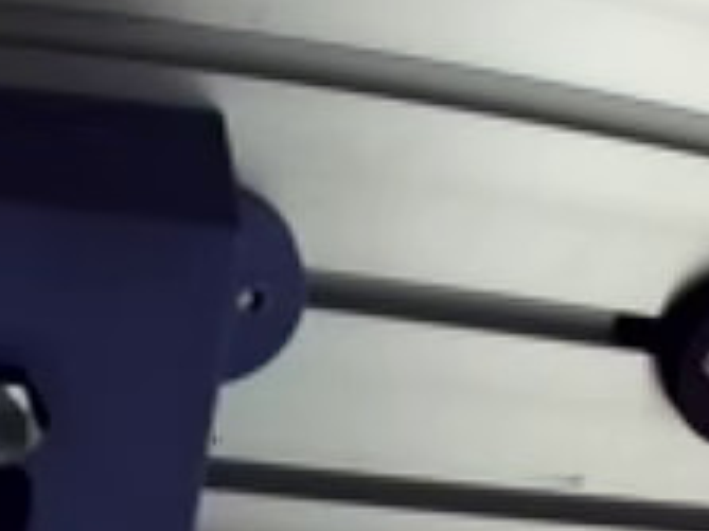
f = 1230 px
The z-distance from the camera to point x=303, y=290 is 26 cm.
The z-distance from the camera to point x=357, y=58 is 26 cm.
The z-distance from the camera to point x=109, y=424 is 20 cm.
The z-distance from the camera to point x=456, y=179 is 26 cm.
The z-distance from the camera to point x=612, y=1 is 25 cm.
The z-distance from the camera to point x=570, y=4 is 25 cm.
